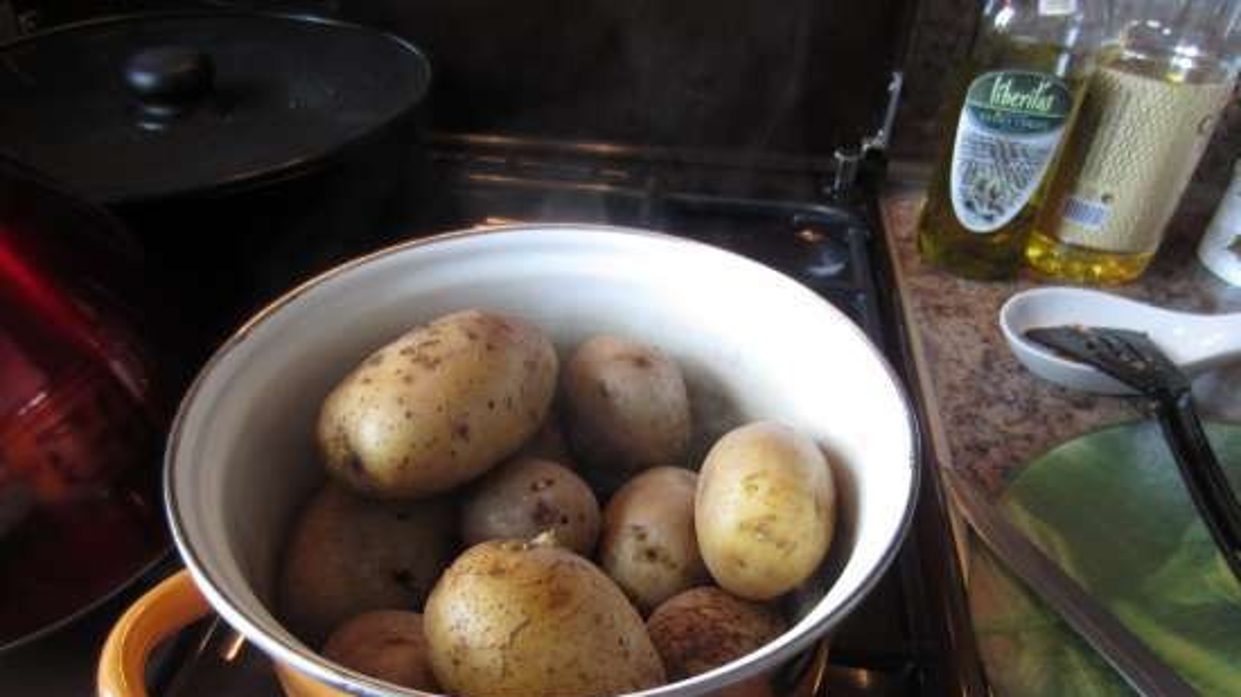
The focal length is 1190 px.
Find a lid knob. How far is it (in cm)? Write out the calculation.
Location: (170, 77)
Edges: (125, 82), (213, 75)
Apparent span = sqrt((213 - 125)^2 + (82 - 75)^2) = 88 px
Physical span ≈ 4.8 cm
Distance from the camera = focal length * physical span / apparent span = 1190 * 4.8 / 88 = 64.9 cm
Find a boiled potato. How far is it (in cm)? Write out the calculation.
Location: (438, 404)
Edges: (326, 461), (551, 346)
Apparent span = sqrt((551 - 326)^2 + (461 - 346)^2) = 253 px
Physical span ≈ 10.6 cm
Distance from the camera = focal length * physical span / apparent span = 1190 * 10.6 / 253 = 49.9 cm
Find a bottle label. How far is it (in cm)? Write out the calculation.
Location: (1005, 145)
Edges: (971, 231), (1034, 73)
Apparent span = sqrt((1034 - 971)^2 + (231 - 73)^2) = 170 px
Physical span ≈ 9.8 cm
Distance from the camera = focal length * physical span / apparent span = 1190 * 9.8 / 170 = 68.6 cm
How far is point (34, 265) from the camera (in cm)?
49.4
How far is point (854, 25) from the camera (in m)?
0.794
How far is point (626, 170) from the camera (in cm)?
84.4
